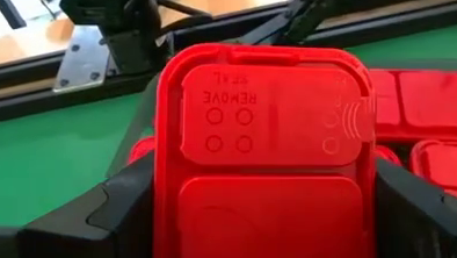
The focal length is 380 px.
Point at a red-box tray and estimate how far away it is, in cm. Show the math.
Location: (263, 159)
Endpoints: (156, 171), (374, 171)
Apparent size = 374 - 156 = 218 px
Real size ~ 4.4 cm
Distance = focal length * real size / apparent size = 380 * 4.4 / 218 = 7.7 cm
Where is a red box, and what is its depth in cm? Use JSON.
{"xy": [432, 101], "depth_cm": 17.5}
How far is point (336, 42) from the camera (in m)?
0.332
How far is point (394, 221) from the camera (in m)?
0.077
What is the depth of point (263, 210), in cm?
7.3
